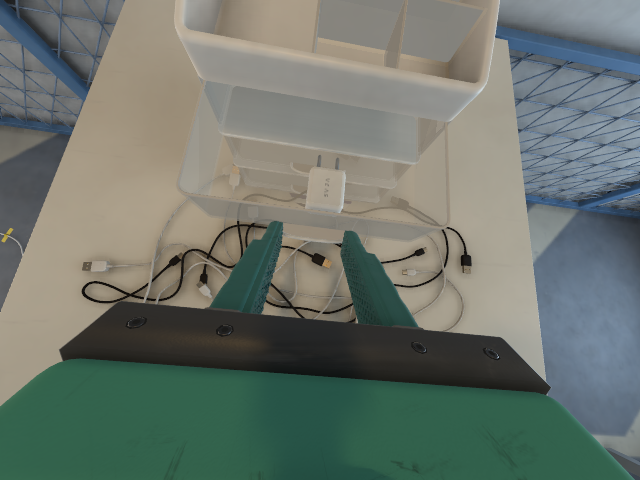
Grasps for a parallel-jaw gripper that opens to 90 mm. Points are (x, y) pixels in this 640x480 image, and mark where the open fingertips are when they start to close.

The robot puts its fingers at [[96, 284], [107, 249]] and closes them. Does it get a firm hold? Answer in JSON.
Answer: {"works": true}

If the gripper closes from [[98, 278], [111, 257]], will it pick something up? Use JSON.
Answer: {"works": true}

